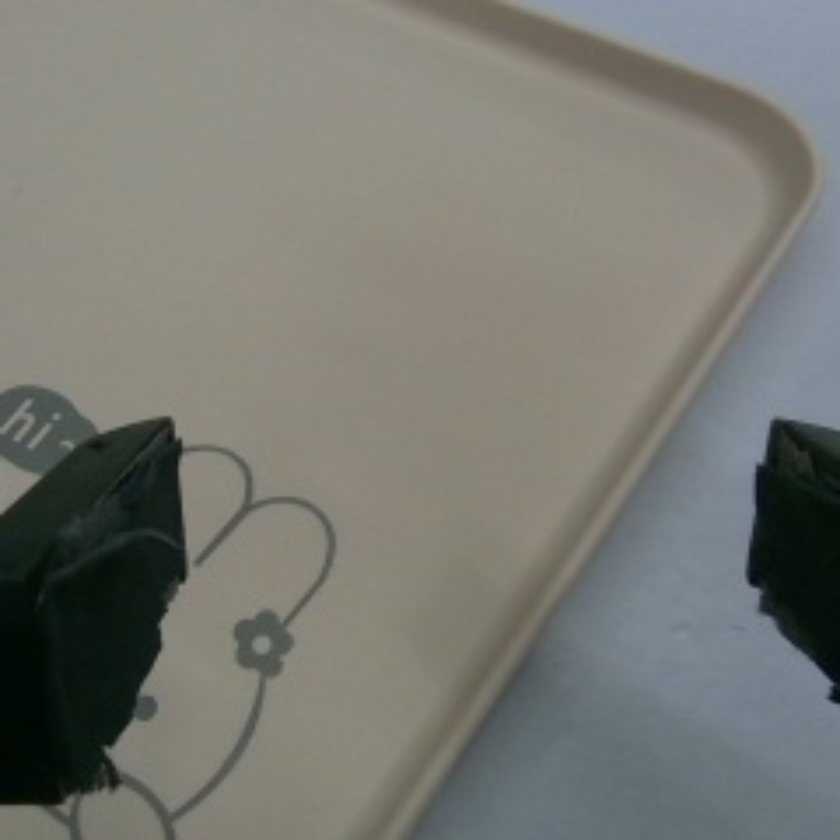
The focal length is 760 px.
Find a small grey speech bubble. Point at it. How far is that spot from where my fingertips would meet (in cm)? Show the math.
Where the fingertips would meet: pixel (461, 463), depth ~ 11.2 cm
Small grey speech bubble: pixel (36, 421), depth ~ 17.6 cm
Forward = object depth - fingertip depth = 17.6 - 11.2 = 6.4 cm
Right of the fingertips ~ -9.3 cm
Down from the fingertips ~ -0.6 cm
Distance = sqrt(forward**2 + right**2 + down**2) = sqrt(6.4**2 + (-9.3)**2 + (-0.6)**2) = 11.3 cm
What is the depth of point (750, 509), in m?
0.159
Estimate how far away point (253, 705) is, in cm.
14.2
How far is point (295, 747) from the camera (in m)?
0.137
